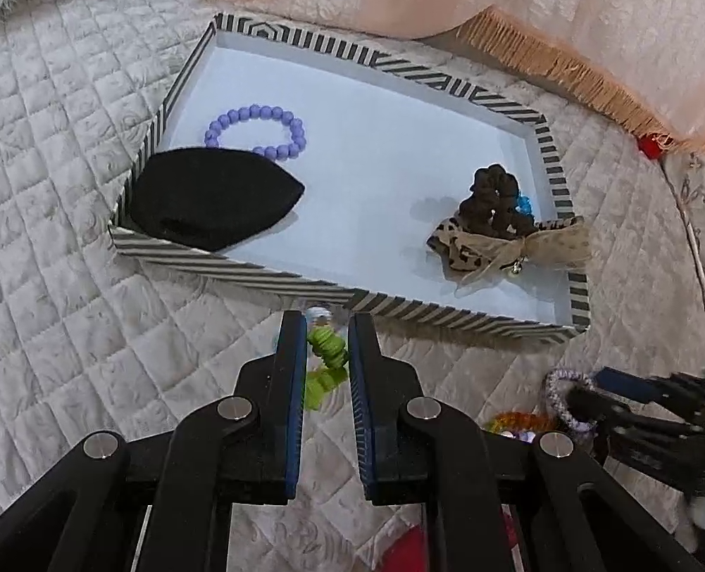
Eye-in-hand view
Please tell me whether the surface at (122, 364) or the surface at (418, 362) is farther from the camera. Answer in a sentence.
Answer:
The surface at (418, 362) is further away.
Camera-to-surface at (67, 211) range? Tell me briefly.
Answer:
24.1 cm.
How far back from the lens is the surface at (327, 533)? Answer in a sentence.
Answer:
It's about 21.3 cm away.
